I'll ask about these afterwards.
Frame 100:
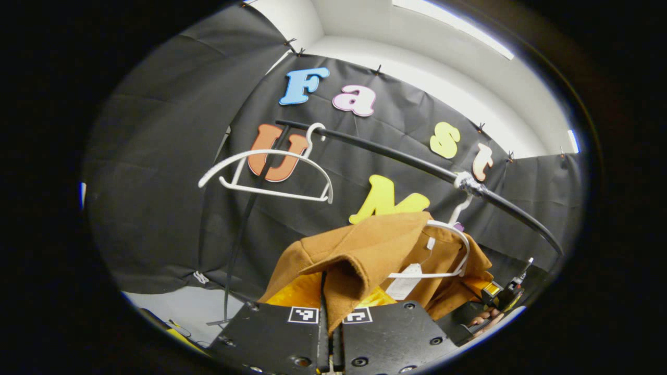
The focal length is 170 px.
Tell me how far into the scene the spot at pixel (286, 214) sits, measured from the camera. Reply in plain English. Around 29.6 inches.
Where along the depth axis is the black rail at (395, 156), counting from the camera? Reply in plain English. It's 9.4 inches away.
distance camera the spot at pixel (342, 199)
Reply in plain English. Somewhere near 29.1 inches.
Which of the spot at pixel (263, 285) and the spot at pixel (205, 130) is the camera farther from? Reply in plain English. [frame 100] The more distant is the spot at pixel (263, 285).
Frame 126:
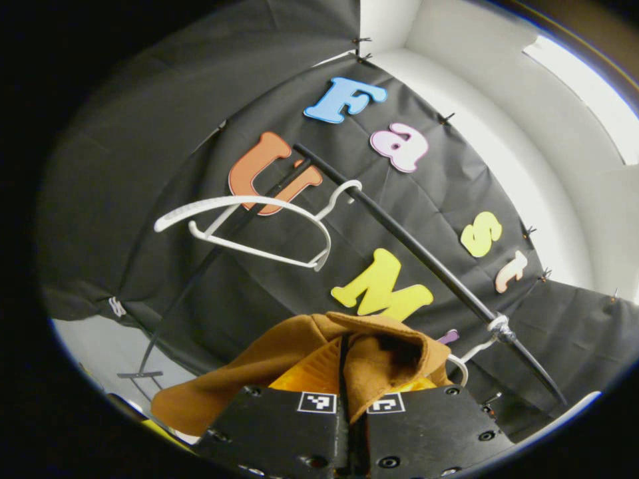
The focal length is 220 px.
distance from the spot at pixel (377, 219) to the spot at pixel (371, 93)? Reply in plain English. Estimated: 35.0 inches.
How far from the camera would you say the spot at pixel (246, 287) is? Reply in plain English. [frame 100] About 32.9 inches from the camera.
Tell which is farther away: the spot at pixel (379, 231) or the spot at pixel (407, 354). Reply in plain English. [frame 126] The more distant is the spot at pixel (379, 231).
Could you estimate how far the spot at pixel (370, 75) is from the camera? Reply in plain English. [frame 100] About 31.0 inches from the camera.
